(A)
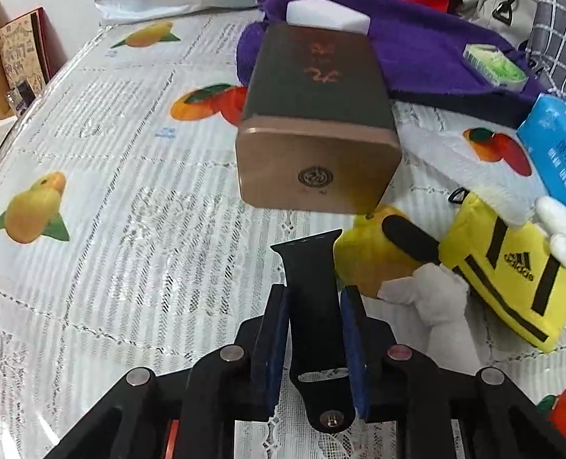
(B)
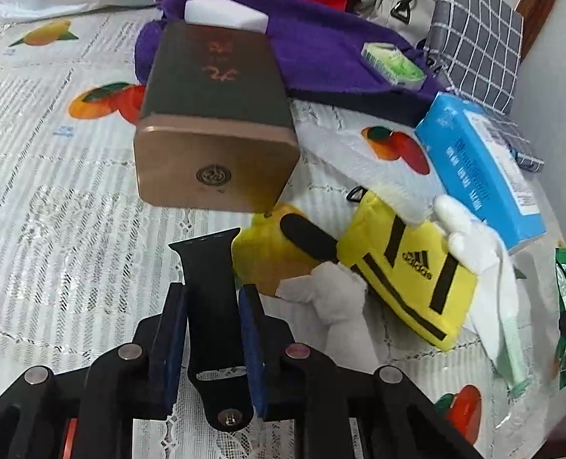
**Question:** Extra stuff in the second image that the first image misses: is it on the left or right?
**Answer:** right

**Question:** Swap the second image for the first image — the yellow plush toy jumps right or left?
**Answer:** right

